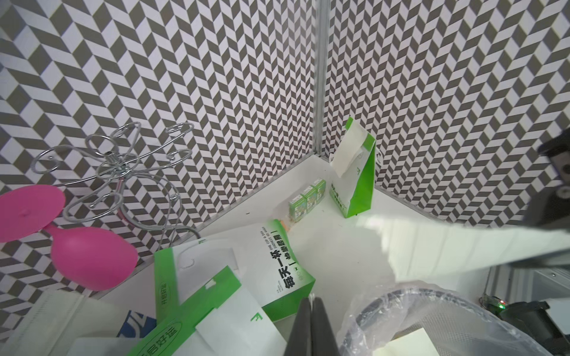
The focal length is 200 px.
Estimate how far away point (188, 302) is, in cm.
22.6
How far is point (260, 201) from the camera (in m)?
0.69
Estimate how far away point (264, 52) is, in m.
0.53
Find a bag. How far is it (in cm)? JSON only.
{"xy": [353, 163], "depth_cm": 52.0}
